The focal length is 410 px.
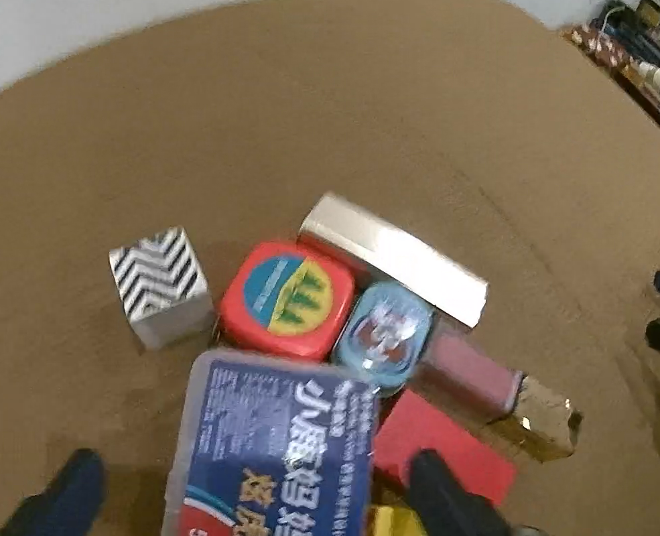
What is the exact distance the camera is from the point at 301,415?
121 millimetres

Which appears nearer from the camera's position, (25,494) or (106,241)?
(25,494)

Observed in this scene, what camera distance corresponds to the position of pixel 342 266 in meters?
0.17

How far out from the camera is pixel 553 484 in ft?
0.49

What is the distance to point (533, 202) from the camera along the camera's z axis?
23.6 cm

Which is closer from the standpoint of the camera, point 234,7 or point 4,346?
point 4,346

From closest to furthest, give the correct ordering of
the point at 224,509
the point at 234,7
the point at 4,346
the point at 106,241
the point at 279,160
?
the point at 224,509 < the point at 4,346 < the point at 106,241 < the point at 279,160 < the point at 234,7

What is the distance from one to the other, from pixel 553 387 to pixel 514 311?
42 mm

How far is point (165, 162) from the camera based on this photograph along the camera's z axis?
0.20m

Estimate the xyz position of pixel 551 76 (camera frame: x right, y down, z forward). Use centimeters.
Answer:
(24.3, -21.1, 35.8)

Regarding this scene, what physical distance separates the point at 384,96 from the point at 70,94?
8.45 inches

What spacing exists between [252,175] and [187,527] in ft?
0.54

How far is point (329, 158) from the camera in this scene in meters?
0.22

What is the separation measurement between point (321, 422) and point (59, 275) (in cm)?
13.4

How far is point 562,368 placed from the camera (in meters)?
0.18

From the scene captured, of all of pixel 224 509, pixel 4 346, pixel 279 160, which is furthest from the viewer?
pixel 279 160

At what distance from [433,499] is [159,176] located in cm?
18.9

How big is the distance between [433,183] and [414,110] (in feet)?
0.22

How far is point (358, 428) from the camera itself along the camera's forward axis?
4.84 inches

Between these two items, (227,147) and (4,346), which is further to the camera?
(227,147)

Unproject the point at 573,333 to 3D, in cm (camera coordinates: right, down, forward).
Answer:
(13.4, 2.9, 19.1)

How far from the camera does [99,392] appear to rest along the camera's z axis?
135mm

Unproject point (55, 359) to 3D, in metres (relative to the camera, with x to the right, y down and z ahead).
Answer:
(-0.113, 0.035, 0.138)
